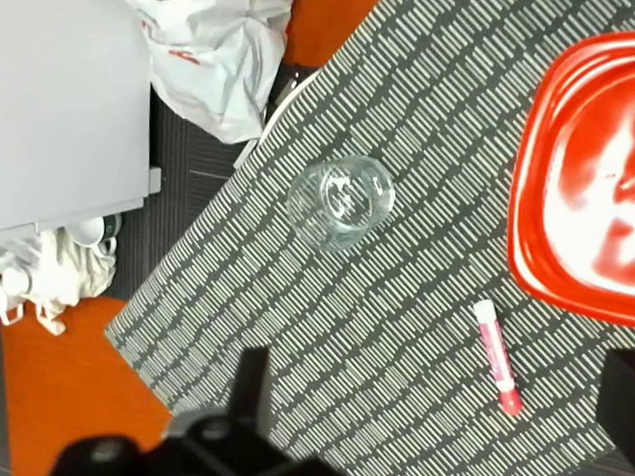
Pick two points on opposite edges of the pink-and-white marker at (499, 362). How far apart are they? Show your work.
Physical size ≈ 12.5 cm
Opposite edges: (481, 301), (515, 415)
Size in the image = √((515 - 481)² + (415 - 301)²) = 119 px
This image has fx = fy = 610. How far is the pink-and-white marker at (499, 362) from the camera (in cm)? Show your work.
Distance = focal length × physical size / size in the image = 610 × 12.5 / 119 = 64.1 cm
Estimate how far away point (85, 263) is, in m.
1.423
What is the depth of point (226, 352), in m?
0.730
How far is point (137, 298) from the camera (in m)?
0.756
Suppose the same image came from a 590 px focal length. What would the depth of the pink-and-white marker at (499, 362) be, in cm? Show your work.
Distance = focal length × physical size / size in the image = 590 × 12.5 / 119 = 62.0 cm
